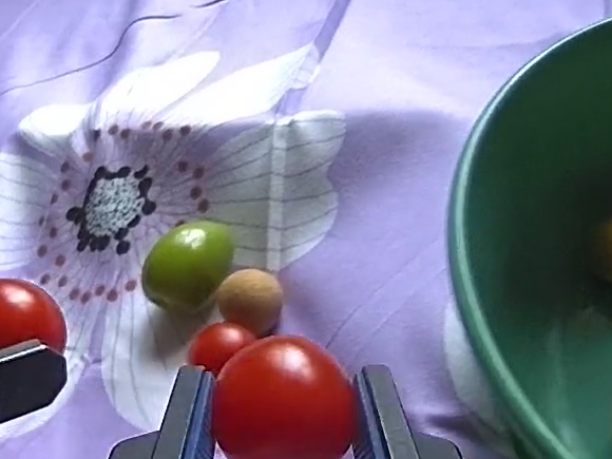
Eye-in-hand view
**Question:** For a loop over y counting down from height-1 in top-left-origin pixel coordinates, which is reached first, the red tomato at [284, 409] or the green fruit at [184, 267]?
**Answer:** The red tomato

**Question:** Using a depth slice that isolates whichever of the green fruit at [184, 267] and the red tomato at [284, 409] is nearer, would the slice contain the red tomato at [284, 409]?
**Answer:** Yes

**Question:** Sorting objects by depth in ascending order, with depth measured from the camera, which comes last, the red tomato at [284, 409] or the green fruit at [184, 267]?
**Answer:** The green fruit

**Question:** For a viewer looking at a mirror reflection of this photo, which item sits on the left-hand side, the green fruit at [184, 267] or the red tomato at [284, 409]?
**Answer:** The red tomato

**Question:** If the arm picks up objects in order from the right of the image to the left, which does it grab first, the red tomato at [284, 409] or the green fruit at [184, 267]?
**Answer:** The red tomato

